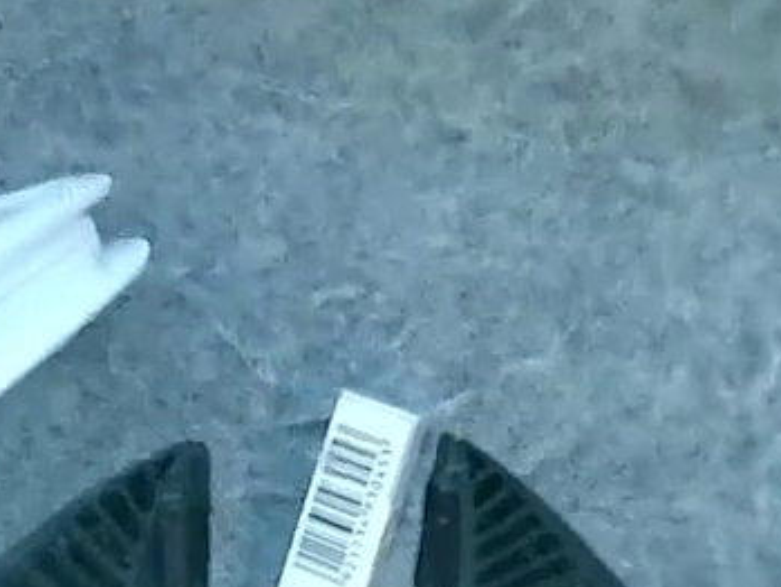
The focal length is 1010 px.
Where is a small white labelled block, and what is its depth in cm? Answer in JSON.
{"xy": [330, 579], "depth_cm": 18.3}
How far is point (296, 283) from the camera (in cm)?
20.8
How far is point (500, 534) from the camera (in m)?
0.109
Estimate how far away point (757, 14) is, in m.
0.190
